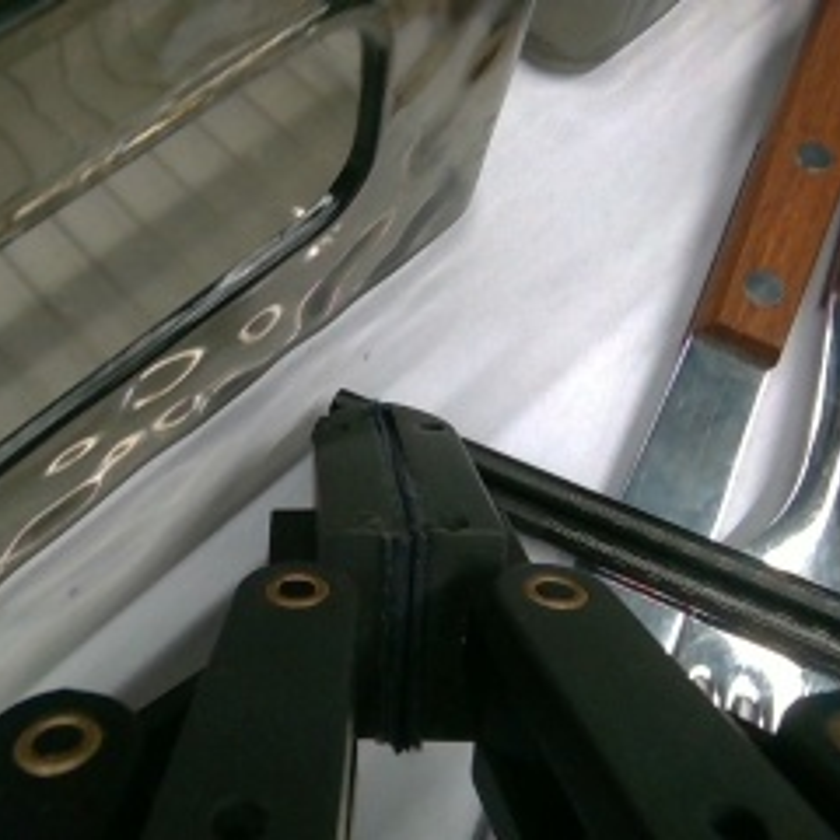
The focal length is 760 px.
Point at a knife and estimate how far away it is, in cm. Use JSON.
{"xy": [803, 162], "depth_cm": 12.5}
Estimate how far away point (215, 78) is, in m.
0.063
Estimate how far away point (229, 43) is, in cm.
6.1
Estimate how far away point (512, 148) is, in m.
0.139
